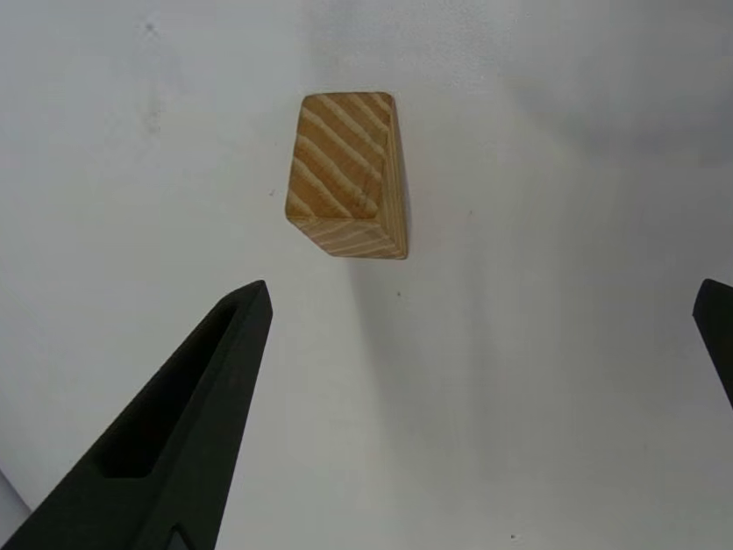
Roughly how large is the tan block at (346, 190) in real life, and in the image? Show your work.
Actual size ≈ 4.4 cm
Opposite edges: (346, 93), (346, 255)
Apparent size = 255 - 93 = 162 px
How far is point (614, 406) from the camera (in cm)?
18.6
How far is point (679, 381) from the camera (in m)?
0.176
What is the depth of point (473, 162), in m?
0.149
